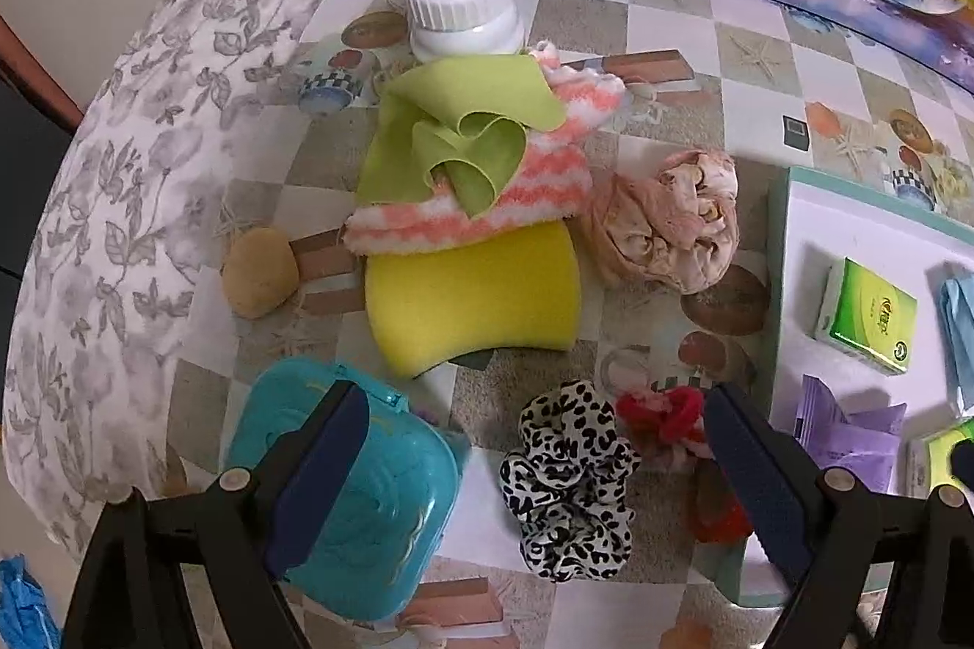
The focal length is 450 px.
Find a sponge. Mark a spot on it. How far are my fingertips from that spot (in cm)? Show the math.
Where the fingertips would meet: pixel (532, 380), depth ≈ 13.1 cm
Sponge: pixel (473, 298), depth ≈ 19.7 cm
Ahead = object depth - fingertip depth = 19.7 - 13.1 = 6.6 cm
Right of the fingertips ≈ -2.6 cm
Down from the fingertips ≈ -1.9 cm
Distance = √(ahead² + right² + down²) = √(6.6² + (-2.6)² + (-1.9)²) = 7.3 cm
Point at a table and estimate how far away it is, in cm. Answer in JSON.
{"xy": [682, 1], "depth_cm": 29.5}
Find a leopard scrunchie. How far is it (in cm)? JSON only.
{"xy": [570, 481], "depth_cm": 17.5}
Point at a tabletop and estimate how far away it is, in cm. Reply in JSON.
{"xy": [690, 111], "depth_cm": 26.2}
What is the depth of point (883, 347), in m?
0.188
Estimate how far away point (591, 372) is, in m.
0.216
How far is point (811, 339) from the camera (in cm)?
21.5
